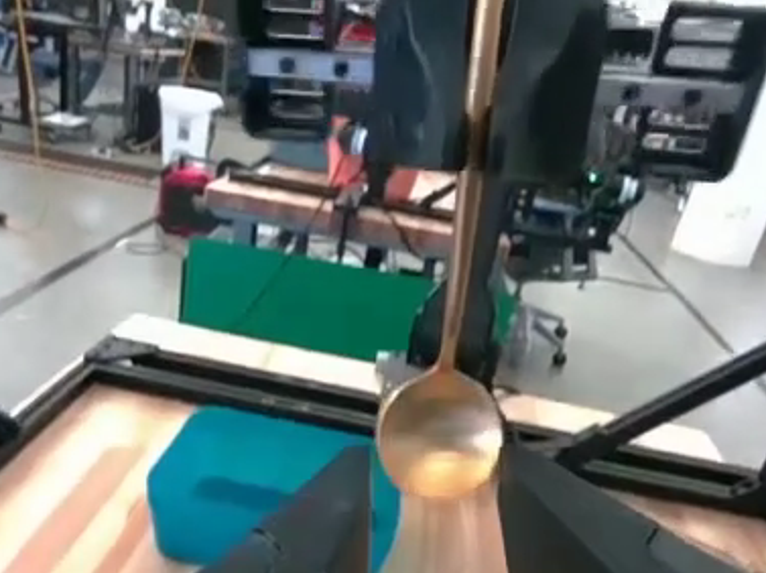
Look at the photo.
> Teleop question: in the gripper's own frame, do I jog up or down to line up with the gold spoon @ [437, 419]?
down
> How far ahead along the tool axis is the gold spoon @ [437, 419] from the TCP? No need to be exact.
roughly 8 cm
